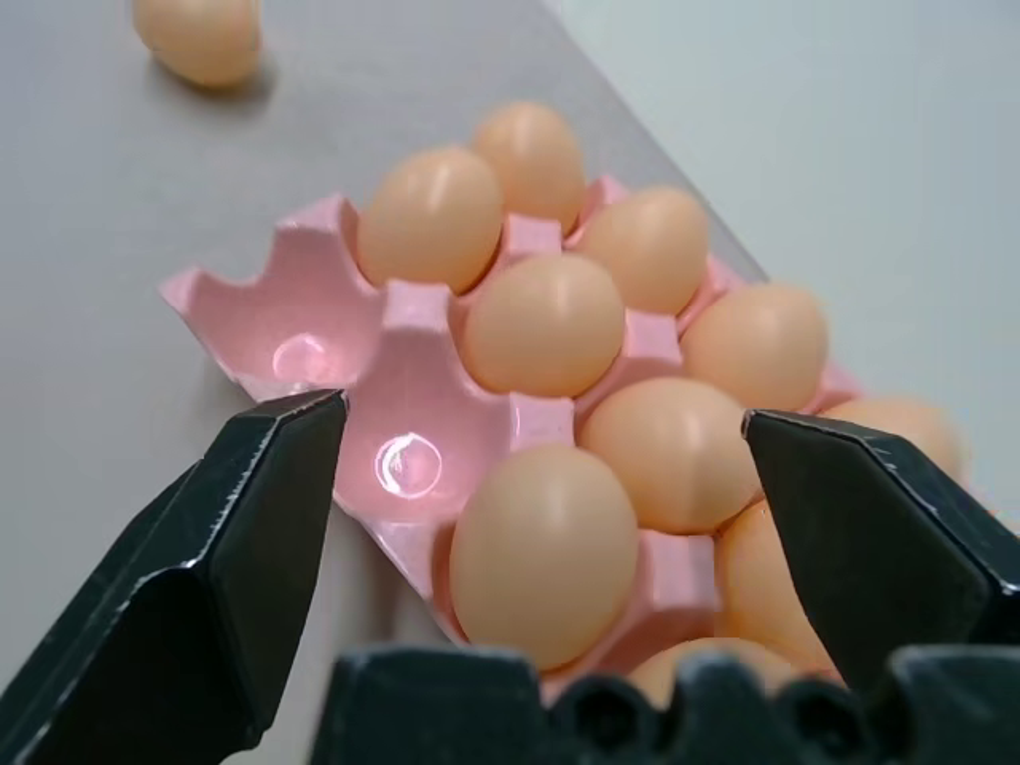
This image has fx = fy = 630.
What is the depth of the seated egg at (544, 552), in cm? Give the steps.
True size ≈ 3.7 cm
Edge pixels: (460, 519), (631, 587)
Apparent size = √((631 - 460)² + (587 - 519)²) = 184 px
Depth = focal length × true size / apparent size = 630 × 3.7 / 184 = 12.7 cm
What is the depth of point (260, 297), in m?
0.169
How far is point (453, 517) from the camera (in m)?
0.136
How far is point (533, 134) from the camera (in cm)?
19.6
